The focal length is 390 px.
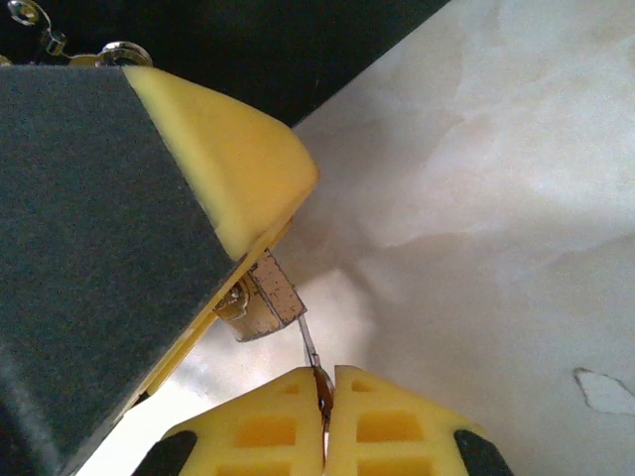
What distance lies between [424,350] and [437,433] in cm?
3.3

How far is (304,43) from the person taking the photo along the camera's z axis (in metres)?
0.112

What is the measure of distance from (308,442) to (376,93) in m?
0.096

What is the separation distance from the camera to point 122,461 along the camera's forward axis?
0.178m

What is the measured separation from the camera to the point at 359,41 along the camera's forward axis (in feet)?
0.370

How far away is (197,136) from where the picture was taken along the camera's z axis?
61 millimetres

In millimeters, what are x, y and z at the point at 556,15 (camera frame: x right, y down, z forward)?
(54, -51, 87)

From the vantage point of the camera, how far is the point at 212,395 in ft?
0.471

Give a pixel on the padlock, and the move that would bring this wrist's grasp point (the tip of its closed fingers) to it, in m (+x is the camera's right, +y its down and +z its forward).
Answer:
[266, 302], offset (-0.011, -0.023, -0.013)

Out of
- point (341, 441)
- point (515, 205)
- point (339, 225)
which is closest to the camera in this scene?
point (341, 441)

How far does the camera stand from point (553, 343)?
78 millimetres

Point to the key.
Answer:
(309, 347)

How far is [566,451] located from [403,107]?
0.292ft

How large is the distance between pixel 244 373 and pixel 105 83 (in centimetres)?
10.4

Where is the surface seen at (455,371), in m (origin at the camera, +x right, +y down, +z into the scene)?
(0.032, 0.030, 0.090)

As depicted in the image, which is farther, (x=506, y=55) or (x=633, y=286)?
(x=506, y=55)

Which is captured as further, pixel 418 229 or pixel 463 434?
pixel 418 229

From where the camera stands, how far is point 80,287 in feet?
0.167

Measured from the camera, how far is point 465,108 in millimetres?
98
